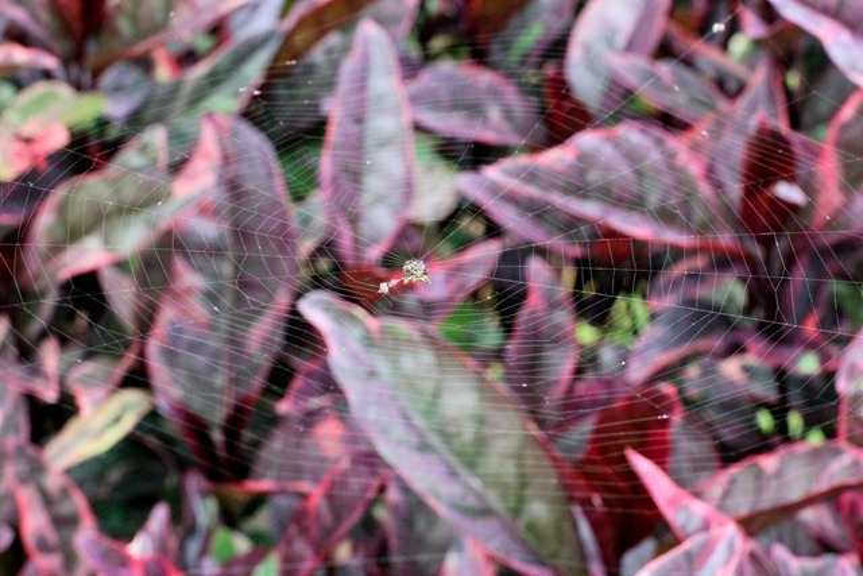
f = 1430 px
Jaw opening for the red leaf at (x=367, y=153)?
To grasp the red leaf at (x=367, y=153), the gripper must open about 33 millimeters.
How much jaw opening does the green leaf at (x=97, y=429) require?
The breadth of the green leaf at (x=97, y=429) is about 14 millimeters.
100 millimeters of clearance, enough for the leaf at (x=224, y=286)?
Yes
